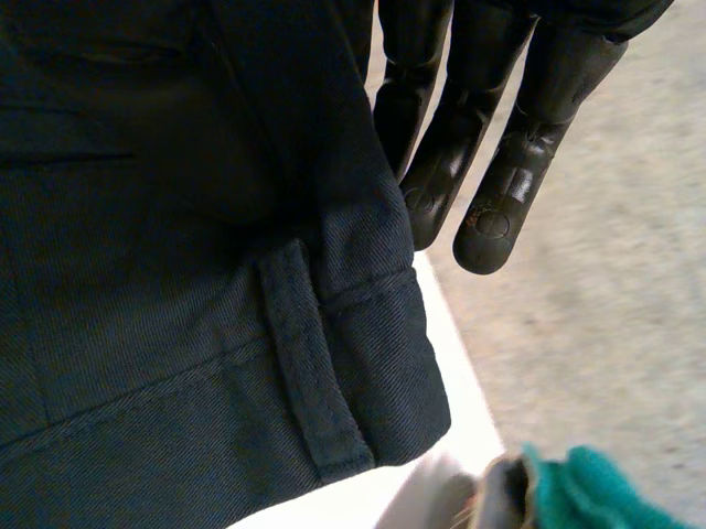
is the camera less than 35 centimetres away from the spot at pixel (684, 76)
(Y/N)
N.
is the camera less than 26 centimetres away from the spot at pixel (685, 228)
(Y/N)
N.
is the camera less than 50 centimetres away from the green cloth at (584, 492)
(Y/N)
Y.
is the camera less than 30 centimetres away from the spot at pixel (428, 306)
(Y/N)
N.
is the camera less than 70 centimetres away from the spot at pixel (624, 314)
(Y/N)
Y.
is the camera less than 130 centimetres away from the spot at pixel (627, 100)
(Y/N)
Y.
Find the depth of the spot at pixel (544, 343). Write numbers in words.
Sixty centimetres.
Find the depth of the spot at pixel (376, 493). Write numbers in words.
Thirty-two centimetres.
